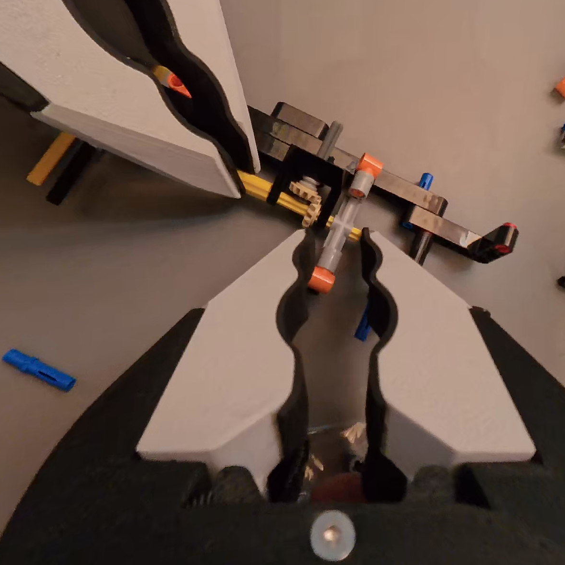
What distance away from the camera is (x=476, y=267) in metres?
0.15

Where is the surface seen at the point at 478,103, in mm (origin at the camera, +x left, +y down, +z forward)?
(-88, -80, 155)

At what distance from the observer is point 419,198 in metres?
0.14

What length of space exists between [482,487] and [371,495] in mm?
101

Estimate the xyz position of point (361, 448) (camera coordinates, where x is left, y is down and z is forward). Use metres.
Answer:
(-0.032, 0.064, 0.148)

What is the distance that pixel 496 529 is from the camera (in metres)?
0.05

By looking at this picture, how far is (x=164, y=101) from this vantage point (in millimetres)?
110

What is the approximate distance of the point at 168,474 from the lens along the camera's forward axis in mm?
64

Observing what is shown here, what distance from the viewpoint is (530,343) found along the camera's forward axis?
148 millimetres

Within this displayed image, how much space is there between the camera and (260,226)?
0.513 ft

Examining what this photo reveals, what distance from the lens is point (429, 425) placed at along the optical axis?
65 mm

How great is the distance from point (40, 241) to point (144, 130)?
3.02 inches

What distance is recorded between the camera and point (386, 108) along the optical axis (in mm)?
157

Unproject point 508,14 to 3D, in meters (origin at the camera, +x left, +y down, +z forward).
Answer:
(-0.104, -0.123, 0.157)
